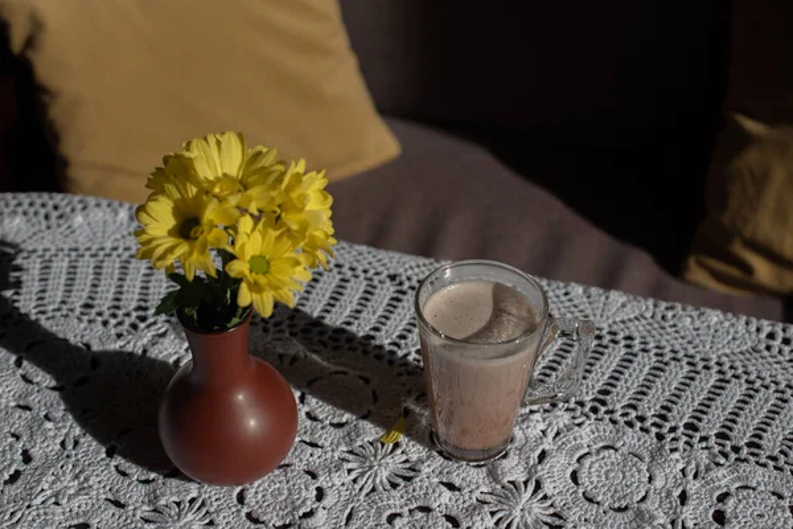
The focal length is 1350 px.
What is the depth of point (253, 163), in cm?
88.8
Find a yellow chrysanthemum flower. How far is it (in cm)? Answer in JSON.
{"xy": [307, 213], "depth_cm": 87.2}
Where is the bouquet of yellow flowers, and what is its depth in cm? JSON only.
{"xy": [233, 230], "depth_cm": 86.2}
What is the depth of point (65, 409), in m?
1.05
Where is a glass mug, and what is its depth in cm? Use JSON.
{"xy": [489, 353], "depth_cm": 97.1}
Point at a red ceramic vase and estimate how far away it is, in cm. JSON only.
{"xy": [226, 411], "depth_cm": 95.5}
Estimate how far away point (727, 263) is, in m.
1.39
